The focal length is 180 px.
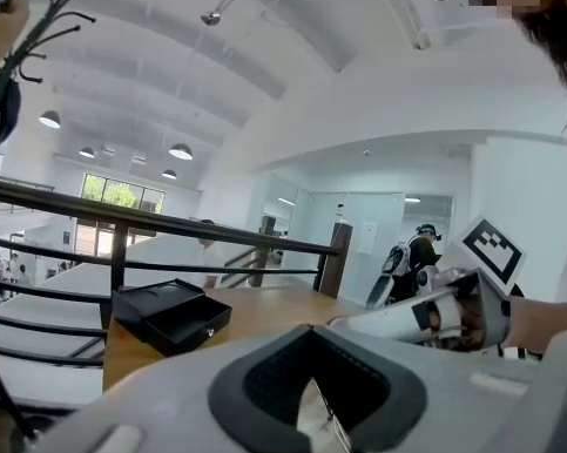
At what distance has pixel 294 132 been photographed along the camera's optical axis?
2232 millimetres

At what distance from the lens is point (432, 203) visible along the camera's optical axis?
7.906 feet

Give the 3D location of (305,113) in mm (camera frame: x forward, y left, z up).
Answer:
(2130, -259, 1512)

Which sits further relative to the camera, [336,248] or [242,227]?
[242,227]

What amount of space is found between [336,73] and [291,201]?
104.10 inches

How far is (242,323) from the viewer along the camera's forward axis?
550mm

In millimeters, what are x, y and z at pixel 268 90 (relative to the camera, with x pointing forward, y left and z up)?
(2574, 311, 2246)

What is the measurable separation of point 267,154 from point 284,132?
0.425 m

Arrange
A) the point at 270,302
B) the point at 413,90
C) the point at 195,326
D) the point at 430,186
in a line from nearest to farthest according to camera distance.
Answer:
the point at 195,326
the point at 270,302
the point at 413,90
the point at 430,186

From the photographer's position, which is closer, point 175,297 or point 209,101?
point 175,297

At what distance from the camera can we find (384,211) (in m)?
2.846

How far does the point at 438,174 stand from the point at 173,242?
12.681 ft

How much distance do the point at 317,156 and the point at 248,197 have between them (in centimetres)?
149.7

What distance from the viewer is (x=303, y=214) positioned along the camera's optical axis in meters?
4.049

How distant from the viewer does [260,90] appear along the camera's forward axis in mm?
2619

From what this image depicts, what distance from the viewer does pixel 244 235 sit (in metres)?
1.058

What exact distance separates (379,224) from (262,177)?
231.3cm

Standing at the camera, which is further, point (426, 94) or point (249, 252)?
point (249, 252)

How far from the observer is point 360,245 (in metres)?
3.048

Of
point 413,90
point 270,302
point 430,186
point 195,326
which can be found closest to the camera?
point 195,326

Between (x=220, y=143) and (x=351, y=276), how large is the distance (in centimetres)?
425.8

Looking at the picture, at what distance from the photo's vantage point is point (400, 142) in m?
1.281

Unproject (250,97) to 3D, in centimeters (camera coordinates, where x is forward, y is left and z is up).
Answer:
(281.8, 64.2, 229.4)
